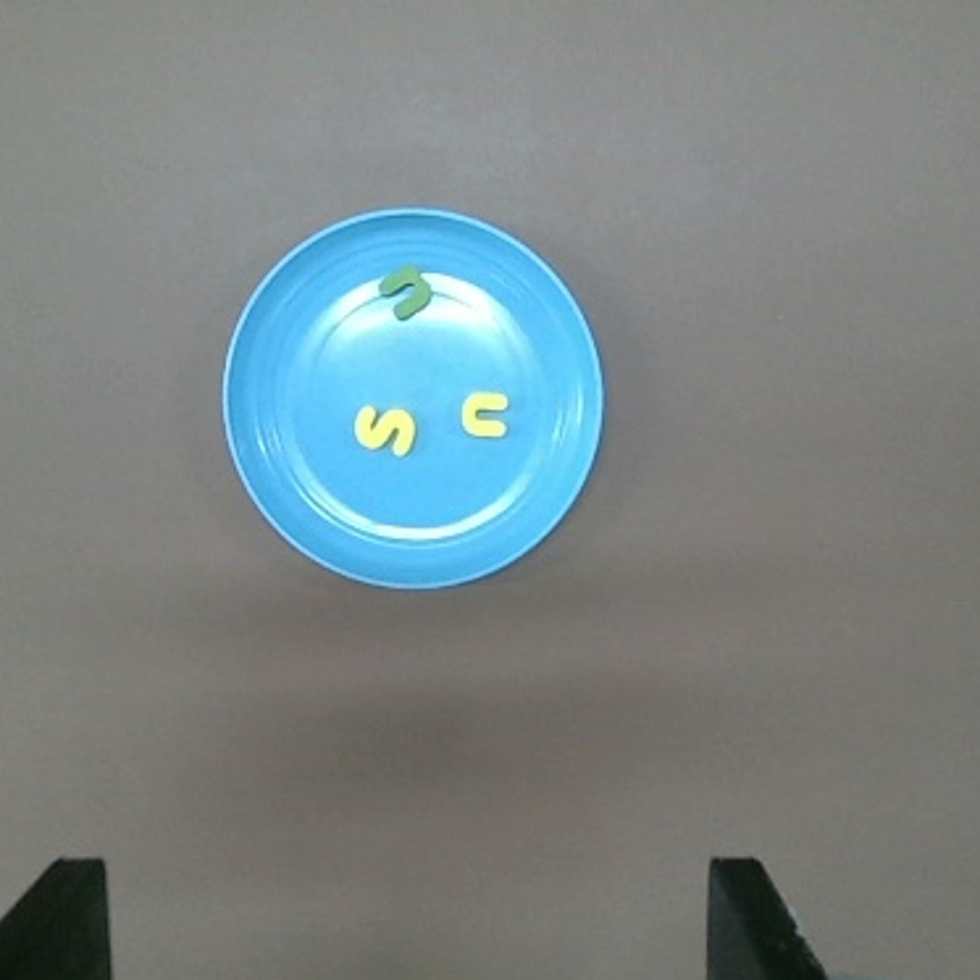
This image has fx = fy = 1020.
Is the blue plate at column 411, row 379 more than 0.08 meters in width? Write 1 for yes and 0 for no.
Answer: 1
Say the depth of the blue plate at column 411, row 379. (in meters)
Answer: 0.55
